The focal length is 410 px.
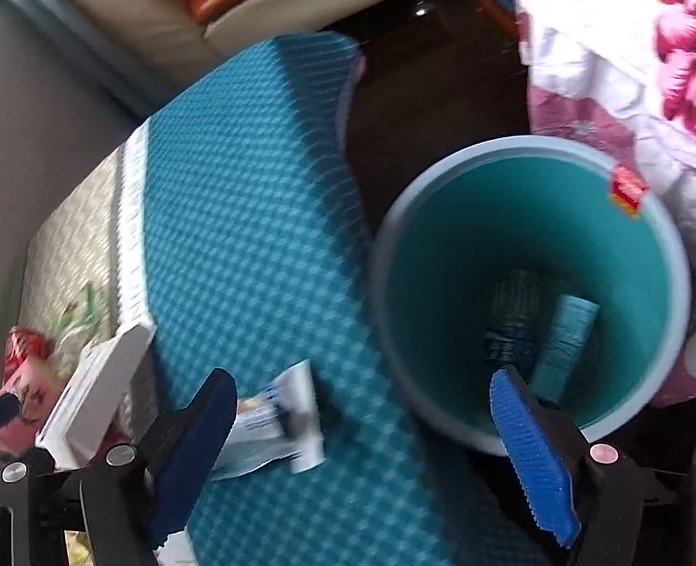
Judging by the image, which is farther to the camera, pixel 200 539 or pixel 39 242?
pixel 39 242

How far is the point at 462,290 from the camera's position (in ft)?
1.38

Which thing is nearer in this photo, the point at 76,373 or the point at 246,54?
the point at 76,373

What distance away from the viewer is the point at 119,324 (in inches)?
13.04

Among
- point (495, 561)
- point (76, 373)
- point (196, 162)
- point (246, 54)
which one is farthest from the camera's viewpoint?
point (246, 54)

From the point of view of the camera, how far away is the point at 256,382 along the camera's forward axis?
0.25 metres

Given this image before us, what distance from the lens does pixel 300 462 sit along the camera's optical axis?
0.705ft

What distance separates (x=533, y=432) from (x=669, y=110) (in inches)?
11.46

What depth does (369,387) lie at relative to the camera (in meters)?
0.22

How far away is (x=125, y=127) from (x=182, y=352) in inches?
42.97

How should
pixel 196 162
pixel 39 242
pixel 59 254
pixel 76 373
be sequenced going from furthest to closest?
pixel 39 242 → pixel 59 254 → pixel 196 162 → pixel 76 373

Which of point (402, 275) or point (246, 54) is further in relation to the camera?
point (246, 54)

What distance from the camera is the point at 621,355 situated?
1.012 ft

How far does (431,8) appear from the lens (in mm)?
1037

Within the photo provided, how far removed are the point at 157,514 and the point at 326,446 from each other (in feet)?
0.52

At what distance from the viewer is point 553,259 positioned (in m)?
0.39

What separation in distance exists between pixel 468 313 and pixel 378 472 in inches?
10.93

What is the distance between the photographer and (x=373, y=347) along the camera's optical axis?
224 millimetres

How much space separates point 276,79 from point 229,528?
1.242ft

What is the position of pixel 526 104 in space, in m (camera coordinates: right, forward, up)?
(0.407, 0.800, 0.410)

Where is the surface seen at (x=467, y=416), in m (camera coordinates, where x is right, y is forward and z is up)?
(0.085, 0.269, -0.096)

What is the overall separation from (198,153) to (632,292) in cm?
42.3

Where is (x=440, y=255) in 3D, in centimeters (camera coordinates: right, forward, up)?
(8.3, 35.8, 2.5)
